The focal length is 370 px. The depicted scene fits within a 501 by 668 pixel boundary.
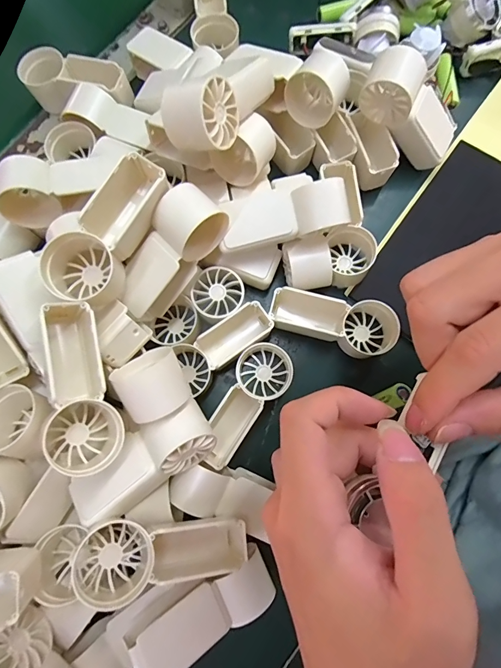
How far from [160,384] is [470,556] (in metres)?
0.29

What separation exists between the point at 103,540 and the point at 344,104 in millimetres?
386

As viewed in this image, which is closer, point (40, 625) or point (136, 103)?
point (40, 625)

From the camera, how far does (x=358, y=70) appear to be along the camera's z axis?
30.0 cm

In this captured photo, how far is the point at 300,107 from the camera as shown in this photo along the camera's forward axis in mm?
287

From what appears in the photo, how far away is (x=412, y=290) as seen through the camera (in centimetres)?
17.1

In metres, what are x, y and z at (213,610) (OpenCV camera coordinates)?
(-0.023, 0.169, 0.224)

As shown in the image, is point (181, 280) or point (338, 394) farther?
point (181, 280)

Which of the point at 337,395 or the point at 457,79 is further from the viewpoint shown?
the point at 457,79

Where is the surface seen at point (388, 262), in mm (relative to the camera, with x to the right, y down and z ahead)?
(129, -67, 341)

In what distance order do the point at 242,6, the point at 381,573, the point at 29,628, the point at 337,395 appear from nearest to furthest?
1. the point at 381,573
2. the point at 337,395
3. the point at 29,628
4. the point at 242,6

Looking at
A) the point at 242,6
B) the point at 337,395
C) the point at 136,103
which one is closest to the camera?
the point at 337,395

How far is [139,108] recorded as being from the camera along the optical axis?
31.1cm

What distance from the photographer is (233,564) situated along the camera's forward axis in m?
0.21

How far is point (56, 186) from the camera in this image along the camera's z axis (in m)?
0.25

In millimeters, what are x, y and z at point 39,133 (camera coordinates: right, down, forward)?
(-194, -184, 335)

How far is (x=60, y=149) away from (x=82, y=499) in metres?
0.28

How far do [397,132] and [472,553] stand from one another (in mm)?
348

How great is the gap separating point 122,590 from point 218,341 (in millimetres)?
171

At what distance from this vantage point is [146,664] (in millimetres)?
201

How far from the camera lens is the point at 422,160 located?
0.30 metres

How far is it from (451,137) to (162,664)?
0.42m

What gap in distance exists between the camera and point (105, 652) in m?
0.24
